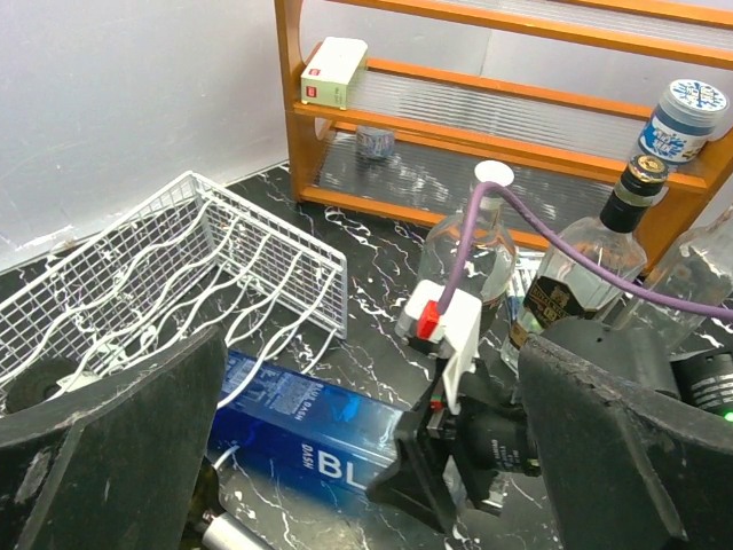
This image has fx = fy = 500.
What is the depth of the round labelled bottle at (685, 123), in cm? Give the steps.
True size ≈ 6.3 cm
Edge pixels: (656, 105), (708, 137)
Apparent size = sqrt((708 - 656)^2 + (137 - 105)^2) = 61 px
Depth = focal length * true size / apparent size = 500 * 6.3 / 61 = 51.6 cm
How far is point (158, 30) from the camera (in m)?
0.561
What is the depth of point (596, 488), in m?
0.095
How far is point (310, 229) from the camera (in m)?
0.673
